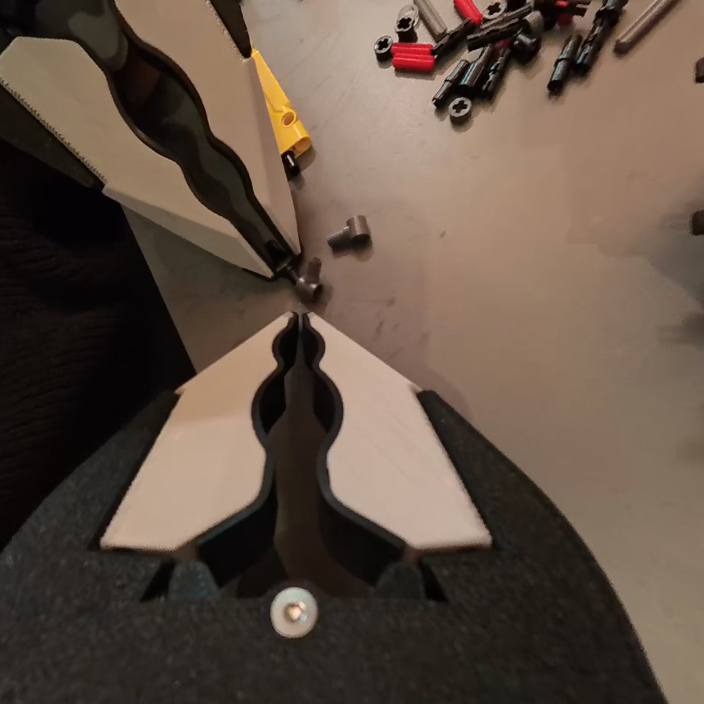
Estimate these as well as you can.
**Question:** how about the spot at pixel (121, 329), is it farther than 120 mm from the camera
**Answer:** Yes.

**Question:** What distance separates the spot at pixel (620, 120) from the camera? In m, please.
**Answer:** 0.137 m.

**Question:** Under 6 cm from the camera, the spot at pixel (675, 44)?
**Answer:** No.

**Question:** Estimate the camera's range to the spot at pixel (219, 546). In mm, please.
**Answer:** 63 mm.

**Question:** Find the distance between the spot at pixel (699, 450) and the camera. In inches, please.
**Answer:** 4.6 in.

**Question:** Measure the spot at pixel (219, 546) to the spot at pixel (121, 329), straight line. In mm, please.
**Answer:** 184 mm.

